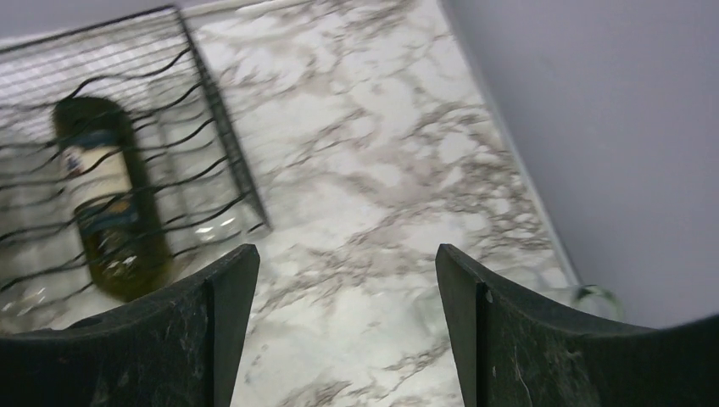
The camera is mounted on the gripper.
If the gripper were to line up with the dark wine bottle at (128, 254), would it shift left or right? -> left
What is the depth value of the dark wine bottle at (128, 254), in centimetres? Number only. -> 34.2
